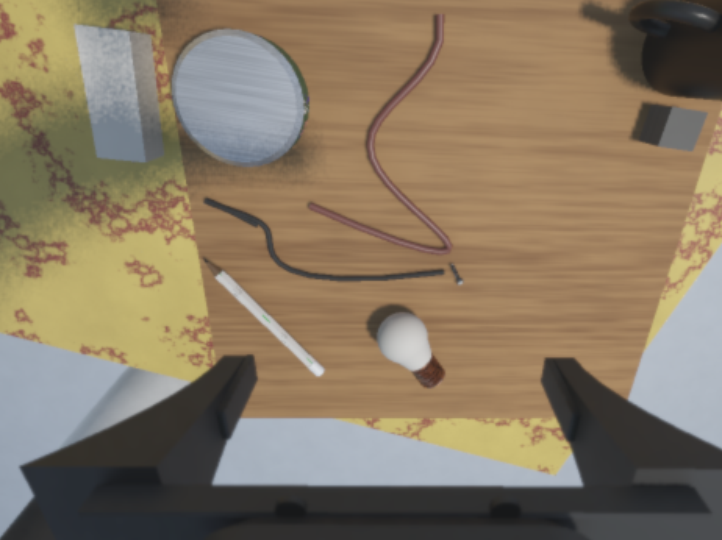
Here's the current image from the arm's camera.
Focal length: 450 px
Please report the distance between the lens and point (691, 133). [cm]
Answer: 30.0
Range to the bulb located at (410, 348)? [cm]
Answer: 36.7
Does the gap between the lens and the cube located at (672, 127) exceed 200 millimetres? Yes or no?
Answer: yes
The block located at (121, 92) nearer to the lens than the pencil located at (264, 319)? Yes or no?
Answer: yes
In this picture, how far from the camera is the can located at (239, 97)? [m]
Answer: 0.303
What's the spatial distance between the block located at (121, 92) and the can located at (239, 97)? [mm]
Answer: 78
